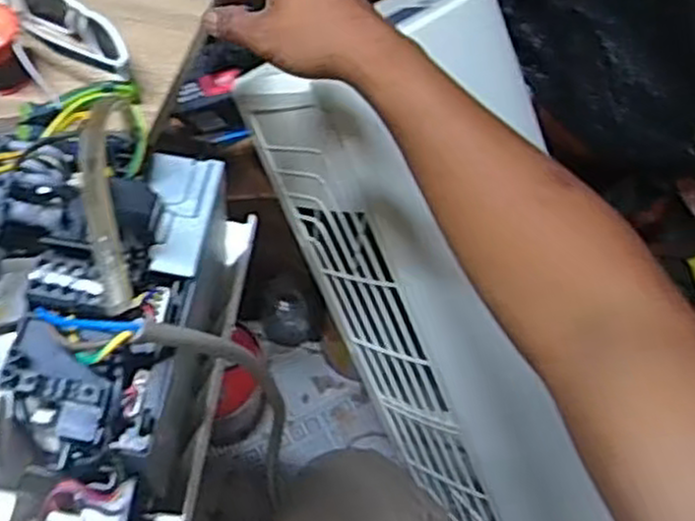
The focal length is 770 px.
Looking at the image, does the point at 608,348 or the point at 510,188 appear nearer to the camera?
the point at 608,348

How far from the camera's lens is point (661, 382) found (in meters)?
0.38

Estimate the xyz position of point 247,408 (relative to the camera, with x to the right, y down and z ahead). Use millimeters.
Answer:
(-155, 225, 1176)

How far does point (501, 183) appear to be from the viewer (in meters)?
0.46

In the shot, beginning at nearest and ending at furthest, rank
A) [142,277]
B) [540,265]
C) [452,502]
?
[142,277] → [540,265] → [452,502]

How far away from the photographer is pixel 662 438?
0.36m

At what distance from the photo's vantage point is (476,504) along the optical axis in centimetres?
97.7

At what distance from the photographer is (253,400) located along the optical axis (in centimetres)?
117.7

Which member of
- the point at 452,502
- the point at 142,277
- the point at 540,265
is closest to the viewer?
the point at 142,277

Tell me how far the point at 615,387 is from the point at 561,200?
113mm

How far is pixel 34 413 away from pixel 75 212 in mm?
103

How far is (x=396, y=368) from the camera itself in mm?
937

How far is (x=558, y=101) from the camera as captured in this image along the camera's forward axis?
1.09 metres

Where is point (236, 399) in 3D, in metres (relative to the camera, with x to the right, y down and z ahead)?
(-0.171, 0.211, 1.169)

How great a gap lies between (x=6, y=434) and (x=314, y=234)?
0.56 meters

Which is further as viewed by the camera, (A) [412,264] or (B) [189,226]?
(A) [412,264]

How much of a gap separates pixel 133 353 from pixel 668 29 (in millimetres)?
1076

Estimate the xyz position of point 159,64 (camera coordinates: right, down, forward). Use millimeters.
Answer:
(-160, -168, 633)

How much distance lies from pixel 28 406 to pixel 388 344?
1.905ft

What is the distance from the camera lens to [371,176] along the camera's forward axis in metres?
0.75

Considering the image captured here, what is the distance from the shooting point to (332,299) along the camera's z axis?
953 mm

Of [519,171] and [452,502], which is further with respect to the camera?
[452,502]

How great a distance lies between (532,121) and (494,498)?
0.45 meters
